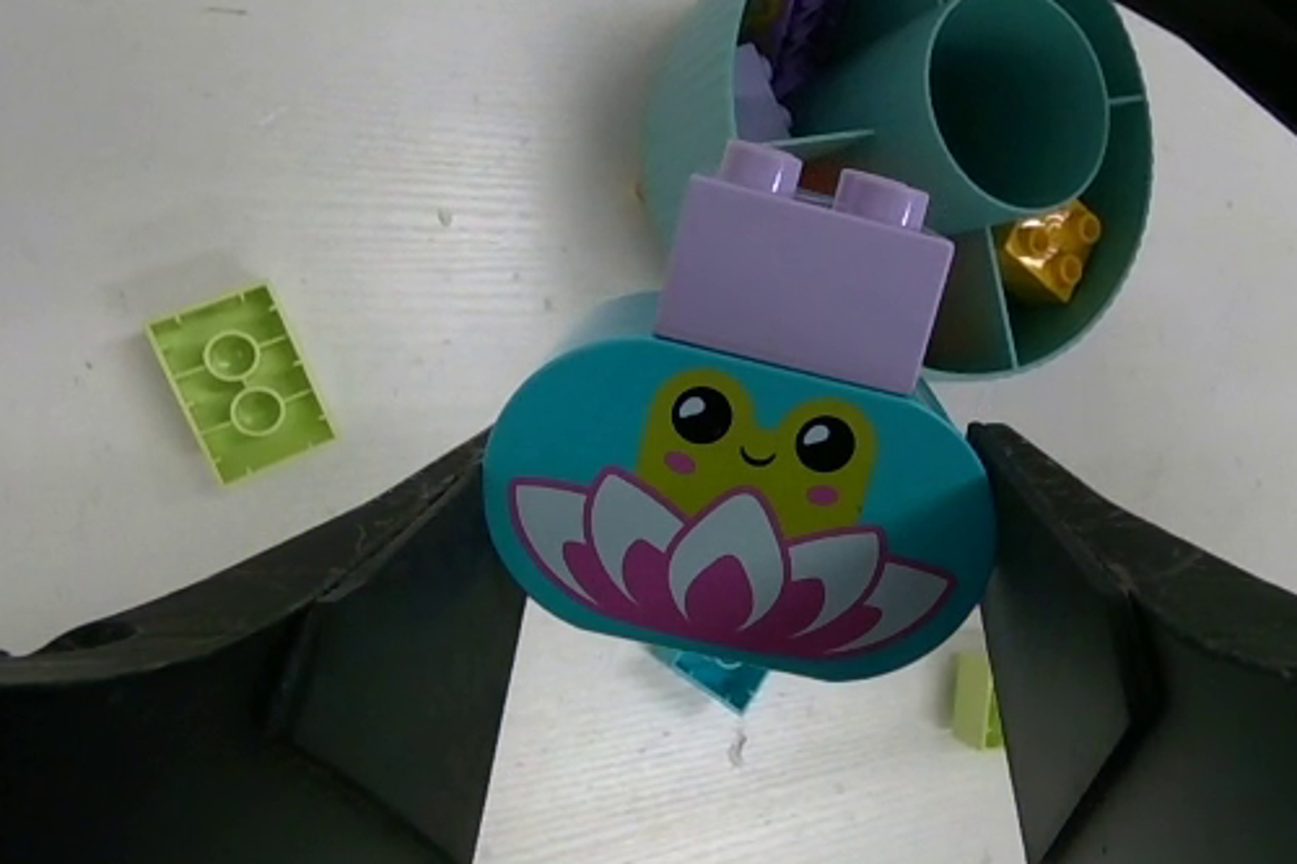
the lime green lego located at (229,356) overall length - 2 inches
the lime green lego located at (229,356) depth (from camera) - 11 inches
